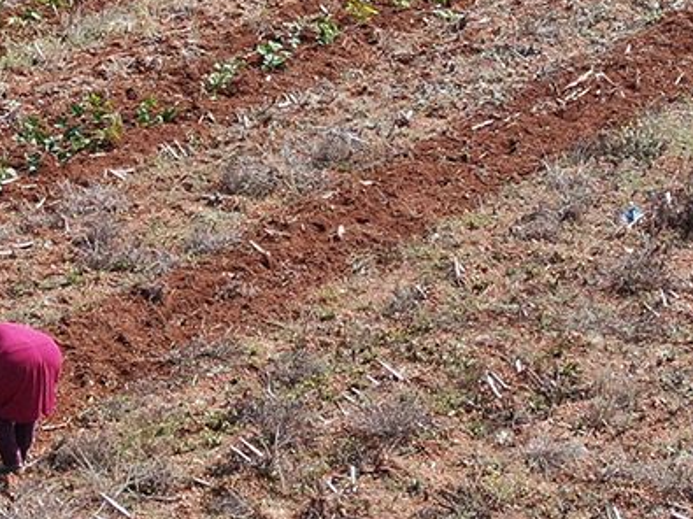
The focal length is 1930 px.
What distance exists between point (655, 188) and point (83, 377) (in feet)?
15.1

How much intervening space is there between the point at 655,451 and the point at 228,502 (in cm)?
257

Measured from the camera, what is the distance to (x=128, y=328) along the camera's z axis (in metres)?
12.9

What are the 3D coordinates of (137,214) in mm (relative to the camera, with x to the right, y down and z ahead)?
(-1540, -329, 14184)

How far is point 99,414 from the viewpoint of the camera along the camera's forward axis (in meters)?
12.1

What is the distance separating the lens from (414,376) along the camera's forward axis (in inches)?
488

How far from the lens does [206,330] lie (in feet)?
42.4

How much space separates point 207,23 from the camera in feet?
55.0

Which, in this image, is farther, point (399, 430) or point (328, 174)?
point (328, 174)

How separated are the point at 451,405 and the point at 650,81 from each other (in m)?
4.87

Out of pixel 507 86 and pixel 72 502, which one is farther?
pixel 507 86

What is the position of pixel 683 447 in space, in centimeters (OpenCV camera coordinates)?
(201, 112, 1171)

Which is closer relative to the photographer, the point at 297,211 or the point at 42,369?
the point at 42,369

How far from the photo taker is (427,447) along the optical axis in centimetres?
1174

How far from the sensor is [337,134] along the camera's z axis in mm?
14996

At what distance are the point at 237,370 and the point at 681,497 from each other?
2.96m

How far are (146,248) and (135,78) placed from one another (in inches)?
105

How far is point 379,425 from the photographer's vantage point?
1180 cm

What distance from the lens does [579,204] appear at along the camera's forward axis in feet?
46.4

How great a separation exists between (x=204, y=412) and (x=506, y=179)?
12.0 ft

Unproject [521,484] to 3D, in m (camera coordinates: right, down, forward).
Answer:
(1.02, 1.32, 11.44)
